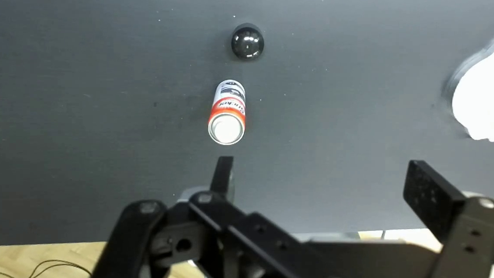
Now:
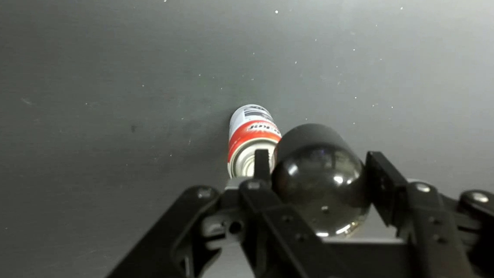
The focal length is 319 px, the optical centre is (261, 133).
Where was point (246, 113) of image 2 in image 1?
[221, 90]
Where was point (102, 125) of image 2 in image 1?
[135, 104]
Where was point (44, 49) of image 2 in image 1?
[90, 61]
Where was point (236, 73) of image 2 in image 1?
[214, 60]
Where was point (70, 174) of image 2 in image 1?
[122, 136]
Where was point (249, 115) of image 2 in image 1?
[222, 92]
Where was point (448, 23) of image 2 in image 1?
[359, 4]
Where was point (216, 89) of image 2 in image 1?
[203, 72]
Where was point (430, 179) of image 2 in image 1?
[361, 114]
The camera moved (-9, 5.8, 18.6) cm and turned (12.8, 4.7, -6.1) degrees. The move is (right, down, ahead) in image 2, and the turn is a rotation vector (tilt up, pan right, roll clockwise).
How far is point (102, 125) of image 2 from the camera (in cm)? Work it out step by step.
In image 1: (135, 104)
Lens distortion: small
Without the rotation = (135, 104) rotated by (-12.8, -4.7, 6.1) degrees = (104, 161)
Parallax in y = 161 - 125 = 36 px
Pixels from centre = 161 - 133 = 28 px
Depth = (focal length × move down - pixels from centre × move ahead) / parallax = (319 × 5.8 - 28 × 18.6) / 36 = (1850.2 - 520.8) / 36 = 1329.4 / 36 = 36.9 cm
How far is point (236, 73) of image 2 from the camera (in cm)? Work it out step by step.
In image 1: (214, 60)
Lens distortion: small
Without the rotation = (214, 60) rotated by (-12.8, -4.7, 6.1) degrees = (193, 126)
Parallax in y = 126 - 73 = 53 px
Pixels from centre = 126 - 133 = -7 px
Depth = (focal length × move down - pixels from centre × move ahead) / parallax = (319 × 5.8 - (-7) × 18.6) / 53 = (1850.2 - (-130.2)) / 53 = 1980.4 / 53 = 37.4 cm
